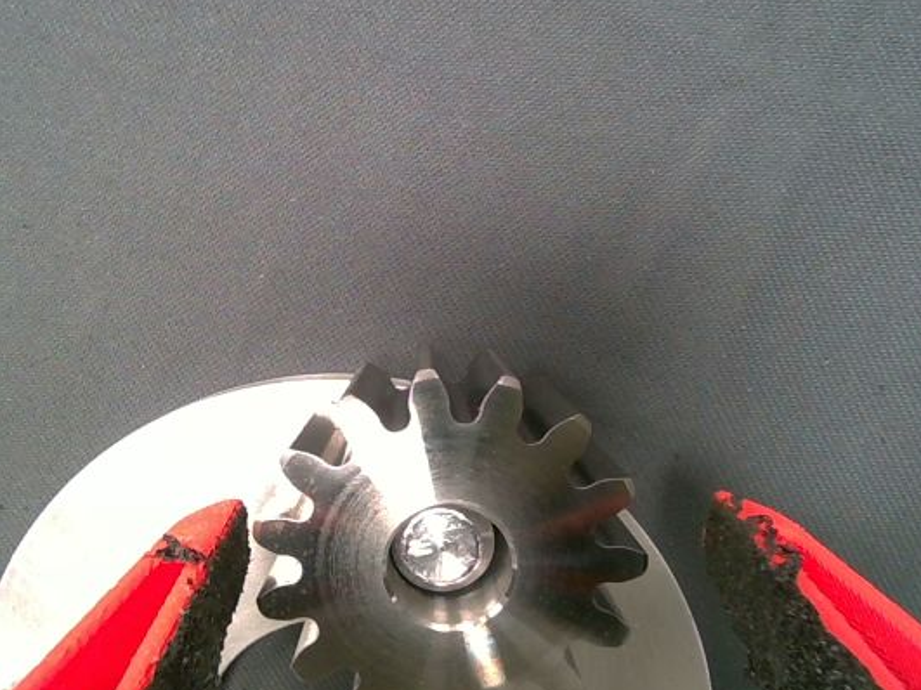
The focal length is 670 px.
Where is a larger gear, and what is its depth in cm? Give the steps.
Location: (450, 553)
Edges: (300, 437), (570, 647)
Apparent span = √((570 - 300)² + (647 - 437)²) = 342 px
Real span ≈ 4.5 cm
Distance from the camera = focal length × real span / apparent span = 670 × 4.5 / 342 = 8.8 cm
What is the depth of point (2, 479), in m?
0.122
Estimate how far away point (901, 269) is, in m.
0.117
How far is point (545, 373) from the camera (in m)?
0.120
